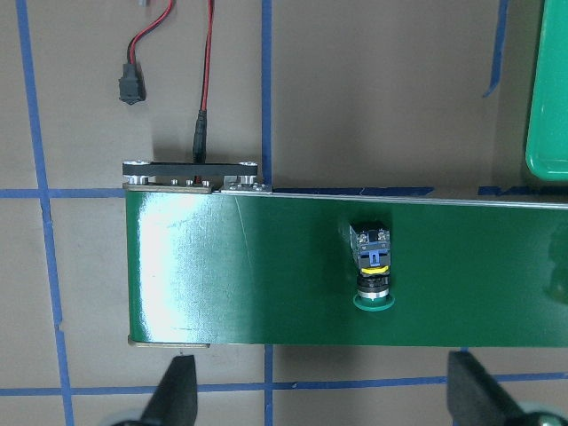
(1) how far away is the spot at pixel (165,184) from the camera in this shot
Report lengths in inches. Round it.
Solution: 15 in from the camera.
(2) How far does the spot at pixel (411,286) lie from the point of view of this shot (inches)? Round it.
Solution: Roughly 16 in.
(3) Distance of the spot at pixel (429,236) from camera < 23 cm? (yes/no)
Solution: No.
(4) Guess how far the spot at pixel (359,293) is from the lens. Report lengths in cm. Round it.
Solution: It's roughly 39 cm from the lens.
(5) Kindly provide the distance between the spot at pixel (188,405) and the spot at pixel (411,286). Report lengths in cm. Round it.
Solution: 31 cm or so.
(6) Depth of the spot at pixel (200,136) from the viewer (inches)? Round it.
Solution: Its depth is about 17 in.
